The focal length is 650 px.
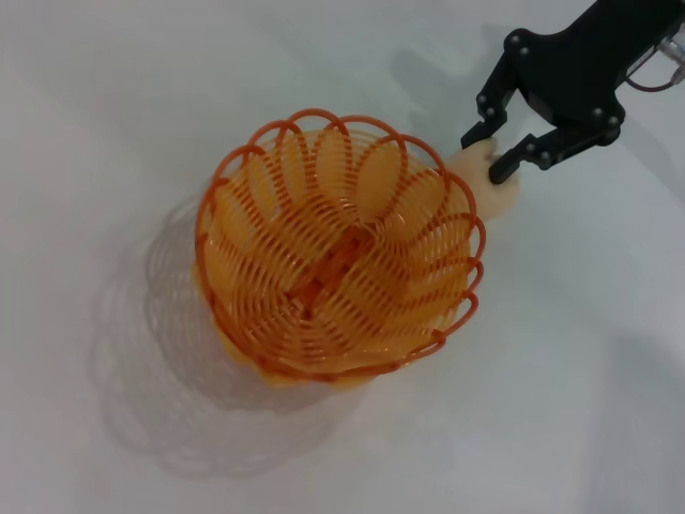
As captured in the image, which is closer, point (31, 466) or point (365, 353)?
point (31, 466)

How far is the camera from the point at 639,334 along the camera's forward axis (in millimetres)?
430

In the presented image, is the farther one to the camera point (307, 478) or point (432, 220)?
point (432, 220)

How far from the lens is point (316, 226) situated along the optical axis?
34.2cm

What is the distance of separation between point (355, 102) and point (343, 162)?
0.338ft

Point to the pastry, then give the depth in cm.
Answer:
[495,198], 41.4 cm

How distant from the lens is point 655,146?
59.7cm

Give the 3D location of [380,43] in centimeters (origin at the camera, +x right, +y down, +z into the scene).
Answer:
(3.5, -16.6, 50.3)

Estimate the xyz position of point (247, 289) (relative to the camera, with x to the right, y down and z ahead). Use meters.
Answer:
(-0.041, 0.014, 0.303)

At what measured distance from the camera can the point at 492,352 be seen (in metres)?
0.365

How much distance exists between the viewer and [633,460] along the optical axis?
1.189 feet

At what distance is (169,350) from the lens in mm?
285

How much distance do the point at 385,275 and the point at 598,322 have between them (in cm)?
16.4

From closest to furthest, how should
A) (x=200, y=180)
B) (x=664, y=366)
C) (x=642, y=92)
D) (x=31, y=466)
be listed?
(x=31, y=466) < (x=200, y=180) < (x=664, y=366) < (x=642, y=92)

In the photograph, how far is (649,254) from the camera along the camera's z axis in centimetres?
49.0

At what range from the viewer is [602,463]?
35.2cm

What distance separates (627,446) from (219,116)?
0.298 meters
